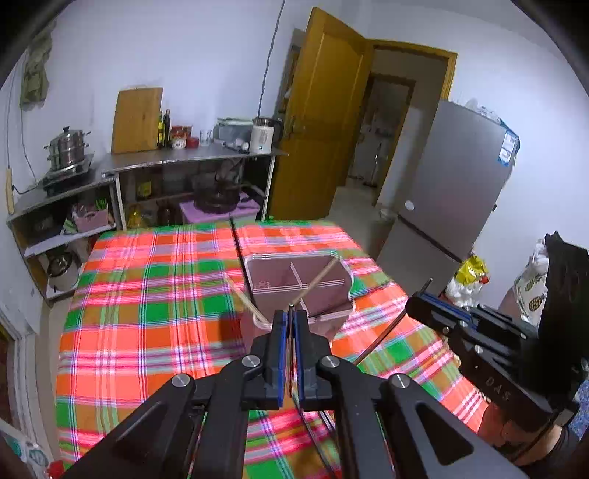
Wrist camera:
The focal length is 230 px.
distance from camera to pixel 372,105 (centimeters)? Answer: 295.0 cm
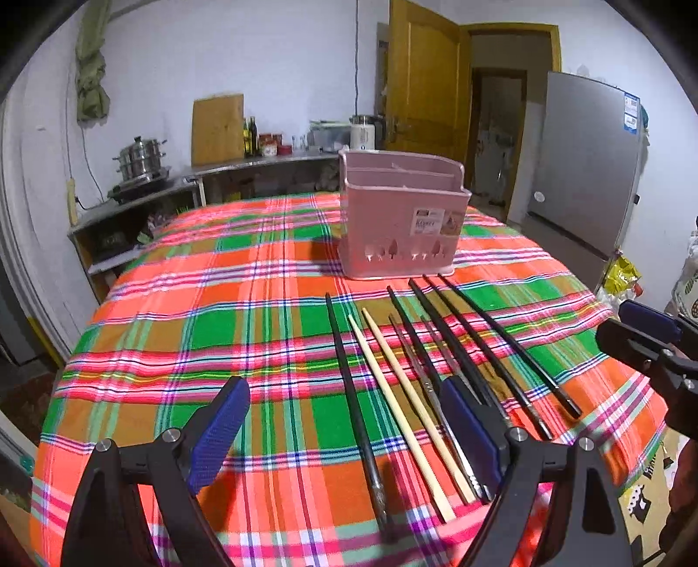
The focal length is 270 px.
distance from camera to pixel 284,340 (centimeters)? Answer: 23.6 cm
